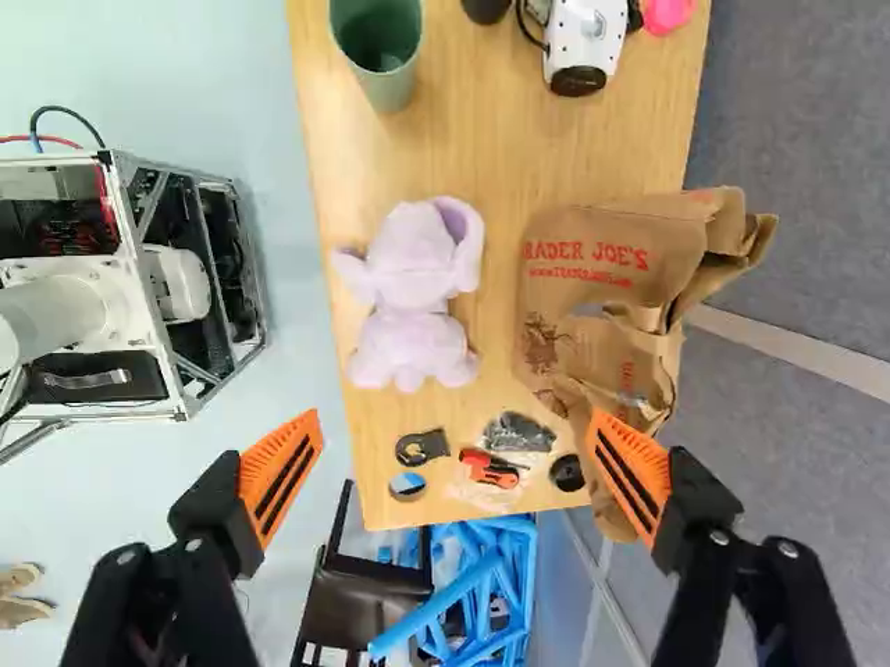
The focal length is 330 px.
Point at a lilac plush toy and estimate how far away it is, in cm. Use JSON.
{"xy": [424, 253], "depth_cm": 35.7}
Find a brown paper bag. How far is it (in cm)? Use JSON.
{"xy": [613, 271], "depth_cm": 38.0}
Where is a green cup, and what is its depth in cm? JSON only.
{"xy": [378, 34], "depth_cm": 36.7}
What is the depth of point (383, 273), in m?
0.353
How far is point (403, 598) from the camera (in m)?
1.143
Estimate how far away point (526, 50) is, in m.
0.436
